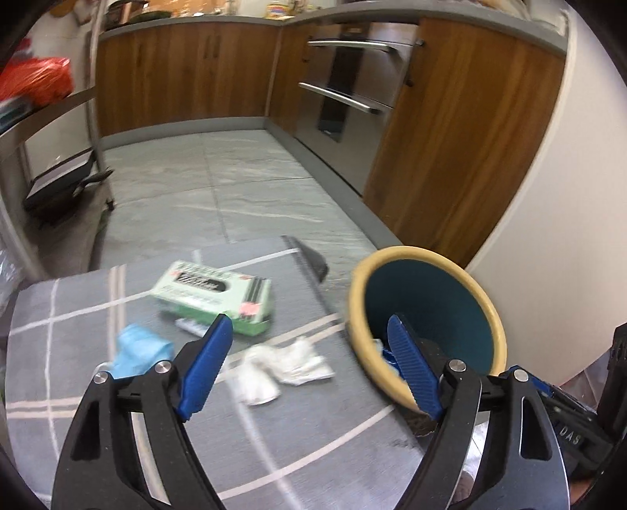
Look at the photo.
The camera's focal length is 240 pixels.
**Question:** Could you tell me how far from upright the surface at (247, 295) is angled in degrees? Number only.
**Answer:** 79

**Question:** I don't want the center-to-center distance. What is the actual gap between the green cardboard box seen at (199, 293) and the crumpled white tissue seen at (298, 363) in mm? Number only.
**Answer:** 13

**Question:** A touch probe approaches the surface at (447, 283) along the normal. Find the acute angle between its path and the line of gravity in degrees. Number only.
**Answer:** 79

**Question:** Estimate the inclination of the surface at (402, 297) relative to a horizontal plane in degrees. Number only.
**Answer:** 81

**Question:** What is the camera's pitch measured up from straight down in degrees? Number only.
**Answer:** 46

